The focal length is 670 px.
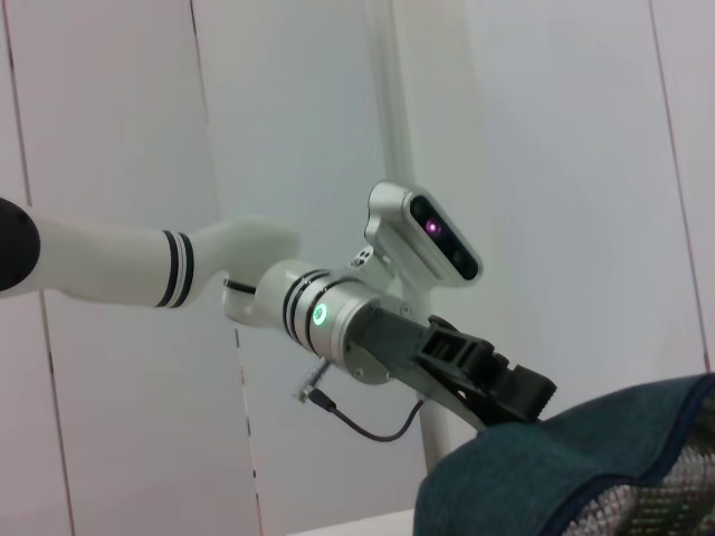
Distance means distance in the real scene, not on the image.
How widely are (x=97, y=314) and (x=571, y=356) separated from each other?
109.2 cm

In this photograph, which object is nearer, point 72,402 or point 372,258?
point 372,258

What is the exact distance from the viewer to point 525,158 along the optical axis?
37.96 inches

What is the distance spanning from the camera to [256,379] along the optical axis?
1.592 m

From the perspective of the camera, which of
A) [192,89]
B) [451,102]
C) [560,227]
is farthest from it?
[192,89]

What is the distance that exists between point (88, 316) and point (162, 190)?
33.2 cm

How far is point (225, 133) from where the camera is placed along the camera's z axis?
1606 millimetres

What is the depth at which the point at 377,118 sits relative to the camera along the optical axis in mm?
1605

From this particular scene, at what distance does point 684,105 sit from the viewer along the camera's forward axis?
2.106ft

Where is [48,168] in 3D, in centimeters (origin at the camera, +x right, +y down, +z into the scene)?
(-71.7, -23.2, 154.8)

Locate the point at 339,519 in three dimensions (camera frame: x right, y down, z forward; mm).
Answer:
(-61, 587, 1598)

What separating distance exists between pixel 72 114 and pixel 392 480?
1129 millimetres

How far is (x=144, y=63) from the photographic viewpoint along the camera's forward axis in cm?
160.0

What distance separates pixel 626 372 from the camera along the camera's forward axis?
78.1 centimetres

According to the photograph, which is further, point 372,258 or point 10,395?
point 10,395

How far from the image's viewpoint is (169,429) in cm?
155.9

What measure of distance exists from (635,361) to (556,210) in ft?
0.752

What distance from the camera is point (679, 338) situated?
685 mm

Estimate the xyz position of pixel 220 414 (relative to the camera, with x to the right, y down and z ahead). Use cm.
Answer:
(-33.6, 33.7, 157.9)

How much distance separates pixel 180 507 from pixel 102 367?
36.3cm

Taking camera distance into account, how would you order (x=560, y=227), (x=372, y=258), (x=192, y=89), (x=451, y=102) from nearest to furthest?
(x=372, y=258)
(x=560, y=227)
(x=451, y=102)
(x=192, y=89)

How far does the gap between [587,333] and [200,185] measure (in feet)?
3.428

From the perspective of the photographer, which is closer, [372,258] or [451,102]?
[372,258]
